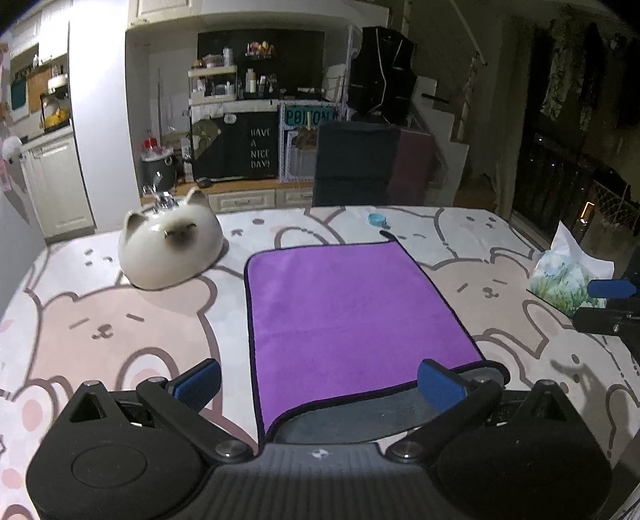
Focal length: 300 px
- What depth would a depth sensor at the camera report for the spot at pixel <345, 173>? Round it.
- 1.2m.
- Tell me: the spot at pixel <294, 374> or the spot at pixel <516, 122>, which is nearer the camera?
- The spot at pixel <294, 374>.
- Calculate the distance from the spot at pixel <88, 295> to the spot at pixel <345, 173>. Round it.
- 1.1m.
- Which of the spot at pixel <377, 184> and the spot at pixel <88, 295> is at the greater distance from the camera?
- The spot at pixel <377, 184>.
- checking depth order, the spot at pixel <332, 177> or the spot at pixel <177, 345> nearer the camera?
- The spot at pixel <177, 345>.
